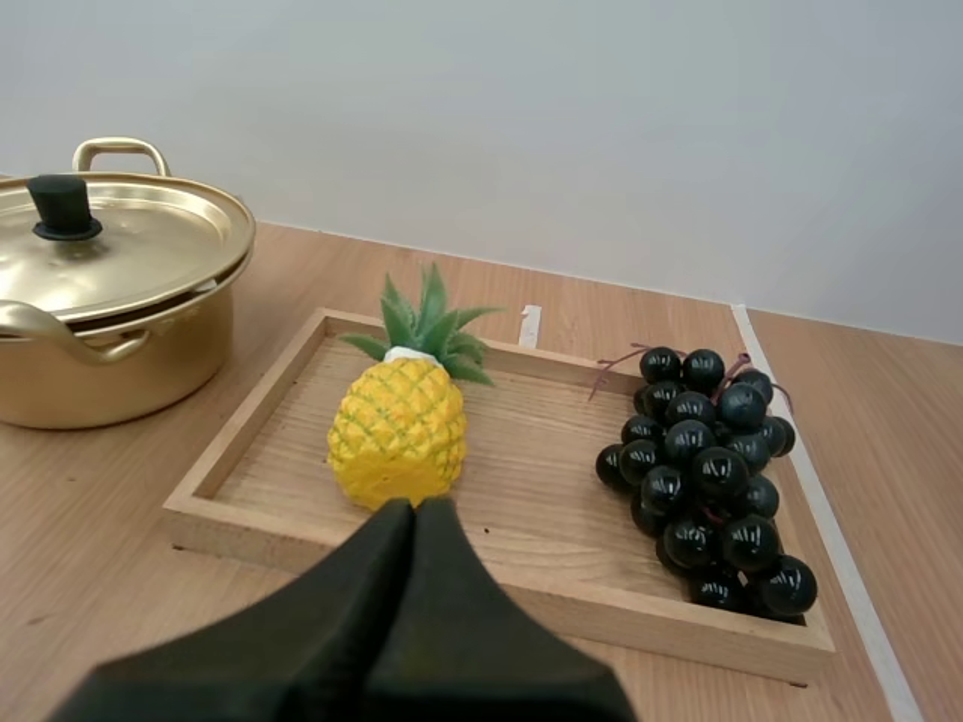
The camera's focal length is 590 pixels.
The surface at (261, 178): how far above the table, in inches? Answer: 1.5 in.
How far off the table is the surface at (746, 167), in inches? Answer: 4.3 in.
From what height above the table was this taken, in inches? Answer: 8.7 in.
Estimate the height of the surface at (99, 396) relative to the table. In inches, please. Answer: 1.0 in.
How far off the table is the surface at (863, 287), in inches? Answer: 1.4 in.
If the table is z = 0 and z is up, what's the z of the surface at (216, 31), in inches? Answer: 5.6 in.
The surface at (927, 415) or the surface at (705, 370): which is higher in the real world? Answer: The surface at (705, 370).
